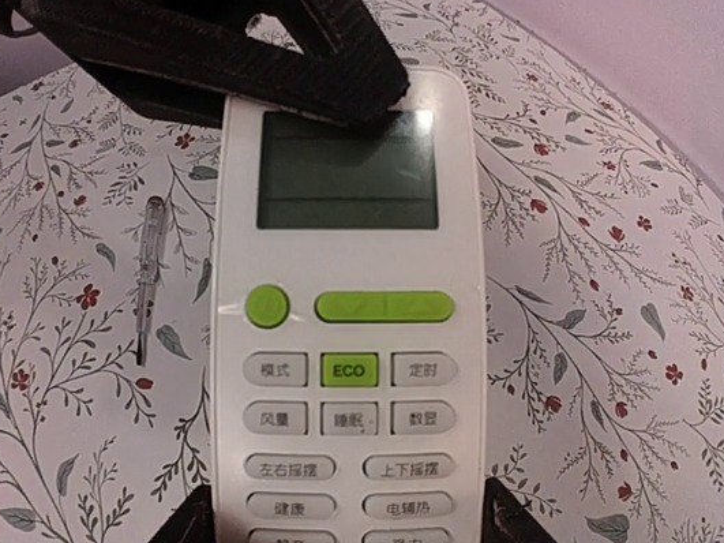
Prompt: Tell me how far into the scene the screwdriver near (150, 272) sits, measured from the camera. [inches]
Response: 11.8 inches.

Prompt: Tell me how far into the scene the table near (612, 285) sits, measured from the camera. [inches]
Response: 12.7 inches.

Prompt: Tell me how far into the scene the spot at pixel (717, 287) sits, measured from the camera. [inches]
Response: 13.1 inches.

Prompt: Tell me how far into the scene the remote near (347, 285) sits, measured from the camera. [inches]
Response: 3.4 inches.

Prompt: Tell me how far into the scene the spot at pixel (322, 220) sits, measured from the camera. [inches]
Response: 3.5 inches.

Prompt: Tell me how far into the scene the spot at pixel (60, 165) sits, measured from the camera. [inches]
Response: 13.9 inches.

